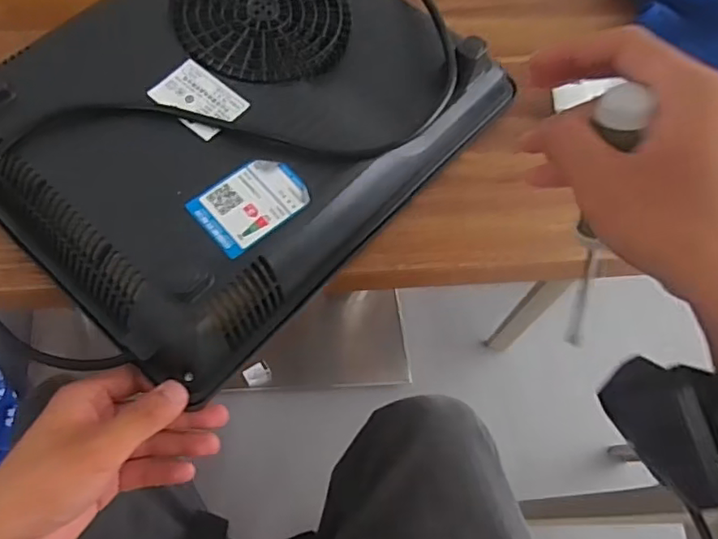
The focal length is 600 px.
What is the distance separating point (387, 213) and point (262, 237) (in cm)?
10.5

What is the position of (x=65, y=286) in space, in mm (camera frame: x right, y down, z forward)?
(-184, 11, 341)

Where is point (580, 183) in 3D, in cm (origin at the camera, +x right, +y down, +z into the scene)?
(9.1, -3.7, 28.3)

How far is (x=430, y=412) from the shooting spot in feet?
2.110

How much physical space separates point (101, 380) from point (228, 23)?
0.844ft

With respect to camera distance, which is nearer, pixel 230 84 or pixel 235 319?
pixel 235 319

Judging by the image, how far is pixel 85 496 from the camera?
0.281 m

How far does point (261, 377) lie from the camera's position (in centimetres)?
105.3

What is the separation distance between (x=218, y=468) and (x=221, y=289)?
30.66 inches

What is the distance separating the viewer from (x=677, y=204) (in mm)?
269

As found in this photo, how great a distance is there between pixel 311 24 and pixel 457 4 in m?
0.182

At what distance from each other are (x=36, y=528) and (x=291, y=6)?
14.47 inches

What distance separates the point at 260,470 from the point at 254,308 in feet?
2.515

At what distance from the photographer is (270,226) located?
34.4 cm

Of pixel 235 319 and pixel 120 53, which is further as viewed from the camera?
pixel 120 53

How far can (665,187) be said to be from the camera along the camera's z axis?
0.269 m

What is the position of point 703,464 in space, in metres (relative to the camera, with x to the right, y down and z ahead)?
(0.144, 0.086, 0.293)

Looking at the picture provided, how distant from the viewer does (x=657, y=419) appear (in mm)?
294

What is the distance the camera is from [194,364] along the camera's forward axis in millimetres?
324

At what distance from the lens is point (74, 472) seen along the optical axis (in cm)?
27.9
